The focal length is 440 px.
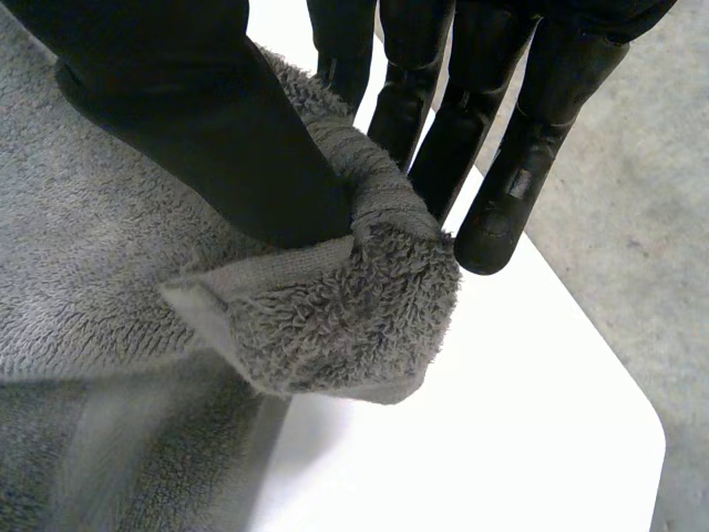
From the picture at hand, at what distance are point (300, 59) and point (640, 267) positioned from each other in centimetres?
51.6

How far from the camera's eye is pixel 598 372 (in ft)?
1.850

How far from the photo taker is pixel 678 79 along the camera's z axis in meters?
0.489

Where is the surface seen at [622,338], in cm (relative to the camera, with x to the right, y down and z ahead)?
(38.0, 10.6, 60.5)

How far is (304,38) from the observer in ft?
1.900

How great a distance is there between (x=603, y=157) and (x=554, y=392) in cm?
30.5

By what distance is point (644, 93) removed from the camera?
1.681 feet

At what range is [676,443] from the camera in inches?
23.50

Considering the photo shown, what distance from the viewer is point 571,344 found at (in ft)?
1.842

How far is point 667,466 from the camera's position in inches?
24.19

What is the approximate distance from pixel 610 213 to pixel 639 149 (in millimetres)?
85

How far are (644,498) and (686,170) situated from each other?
384 millimetres

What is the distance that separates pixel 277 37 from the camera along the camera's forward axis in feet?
1.794

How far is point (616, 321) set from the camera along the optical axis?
605mm

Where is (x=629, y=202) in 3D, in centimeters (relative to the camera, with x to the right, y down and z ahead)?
(35.7, -7.7, 55.3)

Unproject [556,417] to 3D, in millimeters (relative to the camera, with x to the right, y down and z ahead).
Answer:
(231, 173, 486)

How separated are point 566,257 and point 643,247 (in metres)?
0.094
